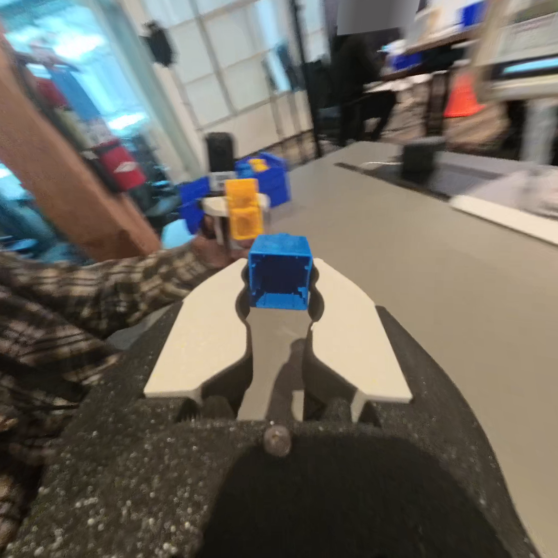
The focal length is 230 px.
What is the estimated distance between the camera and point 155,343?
0.075 metres

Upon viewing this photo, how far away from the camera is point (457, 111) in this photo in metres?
2.949

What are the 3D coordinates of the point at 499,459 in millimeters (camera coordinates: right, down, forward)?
(162, 133, 172)

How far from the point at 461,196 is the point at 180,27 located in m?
5.297

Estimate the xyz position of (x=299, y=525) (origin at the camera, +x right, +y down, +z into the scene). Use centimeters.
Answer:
(0.3, 4.1, 3.9)

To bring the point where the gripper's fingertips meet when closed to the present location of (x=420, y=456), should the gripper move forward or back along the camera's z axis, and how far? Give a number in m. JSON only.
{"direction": "back", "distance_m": 0.095}

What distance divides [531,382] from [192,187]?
0.798 meters

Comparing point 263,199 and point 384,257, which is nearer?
point 263,199

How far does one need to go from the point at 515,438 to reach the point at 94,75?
5.346 meters

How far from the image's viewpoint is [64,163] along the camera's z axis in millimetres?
649

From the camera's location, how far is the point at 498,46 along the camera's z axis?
0.981ft

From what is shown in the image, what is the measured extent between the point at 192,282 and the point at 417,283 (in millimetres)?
350

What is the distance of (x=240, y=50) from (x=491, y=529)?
565.0 cm

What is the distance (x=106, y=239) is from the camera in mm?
785

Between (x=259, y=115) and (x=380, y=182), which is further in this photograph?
(x=259, y=115)

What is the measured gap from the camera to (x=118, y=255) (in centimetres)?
82.2

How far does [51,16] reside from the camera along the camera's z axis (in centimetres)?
302.9

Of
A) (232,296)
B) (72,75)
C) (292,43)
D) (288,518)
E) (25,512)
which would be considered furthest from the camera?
(292,43)

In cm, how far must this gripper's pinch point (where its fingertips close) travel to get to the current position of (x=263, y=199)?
16.9

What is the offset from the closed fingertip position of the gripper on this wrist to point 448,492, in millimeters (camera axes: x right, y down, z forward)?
(31, 48, -101)

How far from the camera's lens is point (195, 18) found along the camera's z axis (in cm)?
364.5

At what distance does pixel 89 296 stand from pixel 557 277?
2.185ft

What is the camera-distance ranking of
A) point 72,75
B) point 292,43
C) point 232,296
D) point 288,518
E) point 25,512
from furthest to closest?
point 292,43 > point 72,75 > point 25,512 > point 232,296 > point 288,518

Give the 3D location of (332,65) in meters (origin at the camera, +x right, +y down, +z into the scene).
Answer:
(0.441, -1.754, 1.927)

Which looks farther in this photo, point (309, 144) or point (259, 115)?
point (259, 115)

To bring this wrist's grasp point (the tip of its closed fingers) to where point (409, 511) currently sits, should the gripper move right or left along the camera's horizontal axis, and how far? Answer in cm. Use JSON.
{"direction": "right", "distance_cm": 2.3}

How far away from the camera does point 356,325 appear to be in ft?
0.275
